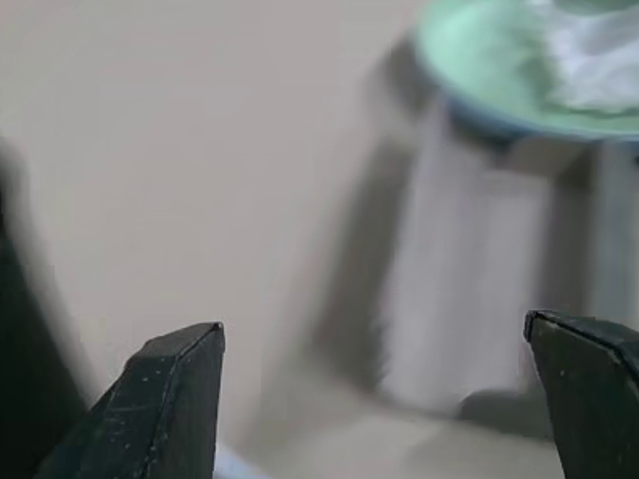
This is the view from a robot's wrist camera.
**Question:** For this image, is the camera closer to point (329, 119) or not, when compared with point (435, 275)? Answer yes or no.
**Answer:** No.

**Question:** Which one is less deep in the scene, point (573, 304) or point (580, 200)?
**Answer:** Point (573, 304).

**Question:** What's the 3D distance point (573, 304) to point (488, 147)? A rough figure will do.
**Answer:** Around 100 millimeters.

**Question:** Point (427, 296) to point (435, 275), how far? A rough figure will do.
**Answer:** Around 11 millimeters.

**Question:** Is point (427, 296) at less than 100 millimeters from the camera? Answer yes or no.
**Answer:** No.

